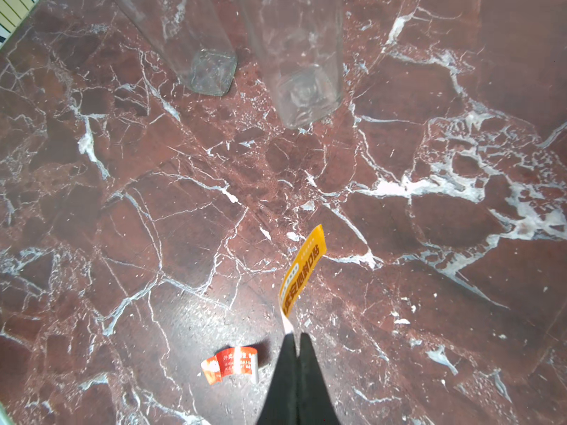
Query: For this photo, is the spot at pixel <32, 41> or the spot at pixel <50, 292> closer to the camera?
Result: the spot at pixel <50, 292>
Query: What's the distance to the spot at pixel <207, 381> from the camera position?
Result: 22.9cm
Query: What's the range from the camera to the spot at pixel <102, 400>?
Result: 24.7cm
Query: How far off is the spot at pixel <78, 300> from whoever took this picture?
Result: 27.0cm
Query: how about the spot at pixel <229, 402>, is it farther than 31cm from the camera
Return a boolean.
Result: false
